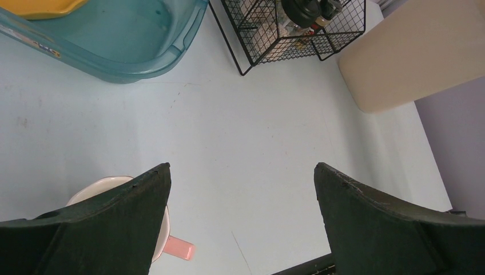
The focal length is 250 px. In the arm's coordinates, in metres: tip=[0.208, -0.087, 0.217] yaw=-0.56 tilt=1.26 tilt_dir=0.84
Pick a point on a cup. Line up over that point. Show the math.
Cup: at (170, 246)
Where the gripper would land: (168, 201)
Offset right in the image: about -0.014 m
Offset up in the image: about -0.049 m
Image right, in the arm's axes = (cos(yaw), sin(yaw)) = (cos(-0.56), sin(-0.56)) = (0.847, -0.531)
Image up, in the arm's axes = (-sin(yaw), cos(yaw)) = (0.531, 0.847)
Move = offset right * image right + offset up * image up = -0.014 * (0.847, -0.531) + (-0.049) * (0.531, 0.847) = (-0.038, -0.034) m
Target = tip + move = (0.208, -0.087) + (-0.038, -0.034) = (0.170, -0.121) m
Length of the move = sqrt((-0.038)^2 + (-0.034)^2) = 0.051 m
Already lined up (within 0.02 m)? 0.051 >= 0.02, so no
